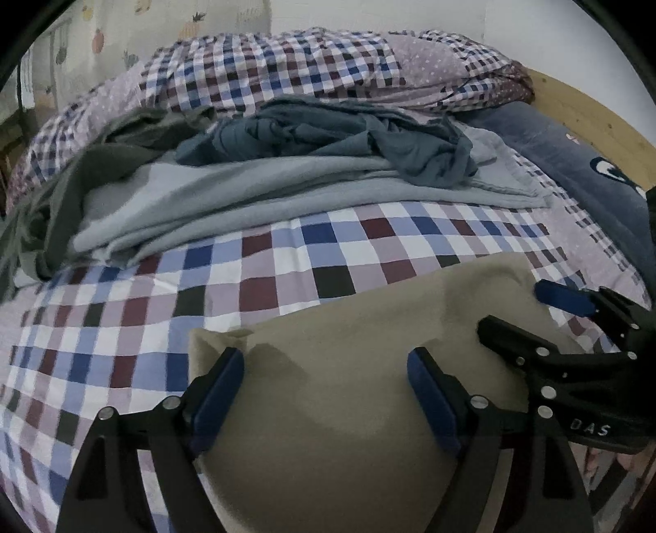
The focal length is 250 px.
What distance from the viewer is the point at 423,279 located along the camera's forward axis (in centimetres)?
15.4

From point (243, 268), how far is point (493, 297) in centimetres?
17.9

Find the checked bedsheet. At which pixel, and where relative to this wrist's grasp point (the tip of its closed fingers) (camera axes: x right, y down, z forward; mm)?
(204,279), offset (-84, -38, 35)

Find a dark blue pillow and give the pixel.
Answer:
(574, 163)

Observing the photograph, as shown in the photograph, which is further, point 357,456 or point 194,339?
point 194,339

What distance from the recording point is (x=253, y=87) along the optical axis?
1.435 ft

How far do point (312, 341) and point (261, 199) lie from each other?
0.453 ft

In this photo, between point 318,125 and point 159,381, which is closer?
point 159,381

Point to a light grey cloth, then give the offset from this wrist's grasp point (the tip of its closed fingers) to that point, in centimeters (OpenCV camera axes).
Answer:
(245,204), offset (-6.6, -10.3, 7.2)

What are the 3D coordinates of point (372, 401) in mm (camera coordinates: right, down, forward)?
(23, 55, 108)

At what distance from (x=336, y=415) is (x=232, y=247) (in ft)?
0.470

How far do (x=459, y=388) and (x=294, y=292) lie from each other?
11.0 centimetres

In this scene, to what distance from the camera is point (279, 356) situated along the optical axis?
0.123 meters

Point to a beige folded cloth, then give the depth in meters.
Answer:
[349, 369], 0.118 meters

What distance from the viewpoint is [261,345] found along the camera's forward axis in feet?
0.417

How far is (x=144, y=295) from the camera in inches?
6.15

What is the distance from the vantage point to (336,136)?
24.0 centimetres

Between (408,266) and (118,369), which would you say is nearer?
(118,369)

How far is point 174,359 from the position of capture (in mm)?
126

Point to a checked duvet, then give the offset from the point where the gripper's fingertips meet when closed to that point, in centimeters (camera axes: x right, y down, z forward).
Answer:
(286, 69), offset (-8.4, -53.3, 29.3)

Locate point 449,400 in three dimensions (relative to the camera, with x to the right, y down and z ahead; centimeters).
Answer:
(4.3, 3.9, 7.2)

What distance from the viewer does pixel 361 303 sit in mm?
143

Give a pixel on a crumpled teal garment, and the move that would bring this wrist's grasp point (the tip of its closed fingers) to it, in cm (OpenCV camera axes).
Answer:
[349, 143], offset (2.6, -17.7, 9.6)
